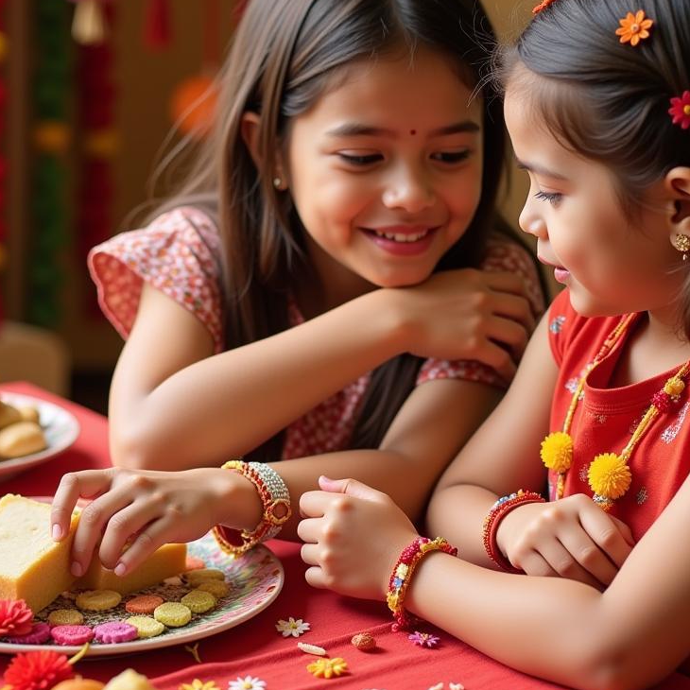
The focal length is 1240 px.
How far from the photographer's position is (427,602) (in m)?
1.01

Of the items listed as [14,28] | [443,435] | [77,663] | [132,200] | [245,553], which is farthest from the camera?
[132,200]

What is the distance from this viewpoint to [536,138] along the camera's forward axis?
41.8 inches

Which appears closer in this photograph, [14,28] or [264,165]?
[264,165]

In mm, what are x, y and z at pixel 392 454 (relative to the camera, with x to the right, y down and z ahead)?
(51, 116, 1321)

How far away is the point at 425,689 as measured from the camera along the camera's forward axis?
0.92 meters

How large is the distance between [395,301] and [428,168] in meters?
0.16

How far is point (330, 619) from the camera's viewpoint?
3.42 feet

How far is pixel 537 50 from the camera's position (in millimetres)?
1078

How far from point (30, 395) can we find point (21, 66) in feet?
6.33

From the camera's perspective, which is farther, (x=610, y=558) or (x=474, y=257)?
(x=474, y=257)

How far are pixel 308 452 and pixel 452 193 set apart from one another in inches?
15.6

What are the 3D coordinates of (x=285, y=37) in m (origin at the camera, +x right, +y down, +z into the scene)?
(-0.07, -0.37, 1.47)

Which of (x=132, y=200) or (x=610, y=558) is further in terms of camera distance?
(x=132, y=200)

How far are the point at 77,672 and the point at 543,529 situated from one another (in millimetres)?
390

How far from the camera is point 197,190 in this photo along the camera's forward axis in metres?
1.72

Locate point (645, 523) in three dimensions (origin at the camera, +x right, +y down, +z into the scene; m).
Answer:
(0.26, 0.16, 1.09)

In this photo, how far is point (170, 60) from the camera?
4032mm

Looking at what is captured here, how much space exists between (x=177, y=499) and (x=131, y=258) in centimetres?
51

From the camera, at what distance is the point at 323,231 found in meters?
1.44

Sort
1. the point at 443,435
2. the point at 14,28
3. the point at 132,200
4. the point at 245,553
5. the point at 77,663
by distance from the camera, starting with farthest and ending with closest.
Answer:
the point at 132,200
the point at 14,28
the point at 443,435
the point at 245,553
the point at 77,663

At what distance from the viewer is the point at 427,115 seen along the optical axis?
136cm

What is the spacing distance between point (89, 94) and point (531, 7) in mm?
2571
